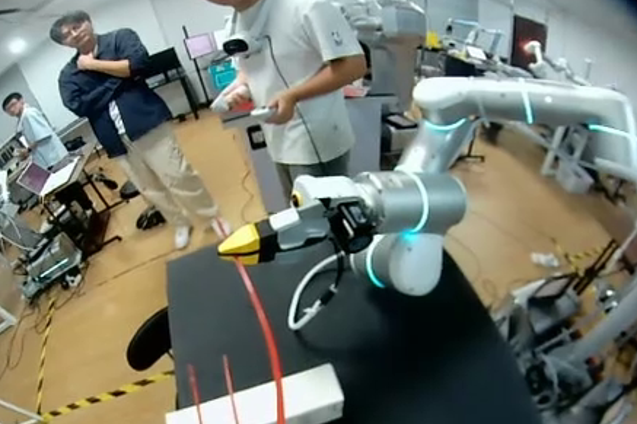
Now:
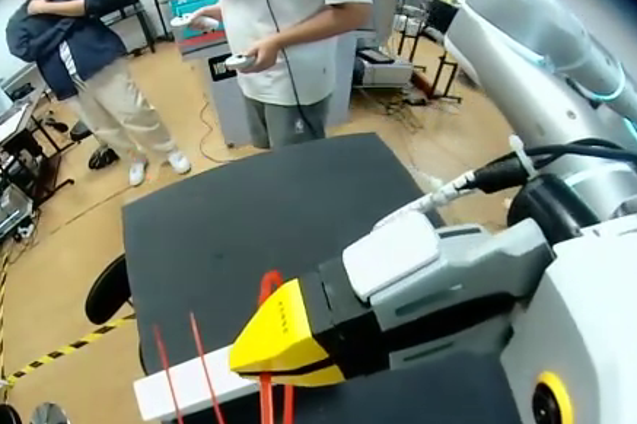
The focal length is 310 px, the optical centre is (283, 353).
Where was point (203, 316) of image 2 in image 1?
[235, 359]
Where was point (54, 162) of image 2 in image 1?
[103, 217]
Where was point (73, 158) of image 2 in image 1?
[122, 216]
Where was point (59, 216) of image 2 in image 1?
[106, 270]
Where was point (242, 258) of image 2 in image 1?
[275, 310]
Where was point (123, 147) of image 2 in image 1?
[169, 210]
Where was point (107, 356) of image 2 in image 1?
[144, 408]
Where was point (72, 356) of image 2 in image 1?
[109, 403]
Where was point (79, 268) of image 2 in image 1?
[123, 322]
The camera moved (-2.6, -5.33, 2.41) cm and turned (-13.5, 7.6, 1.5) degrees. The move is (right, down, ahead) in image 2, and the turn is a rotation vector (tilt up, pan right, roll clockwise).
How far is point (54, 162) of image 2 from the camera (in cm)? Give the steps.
In image 1: (103, 217)
Lens distortion: too large to triangulate
Estimated depth ≈ 170.7 cm
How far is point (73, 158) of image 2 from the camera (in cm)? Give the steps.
In image 1: (122, 216)
Lens distortion: too large to triangulate
Estimated depth ≈ 173.0 cm
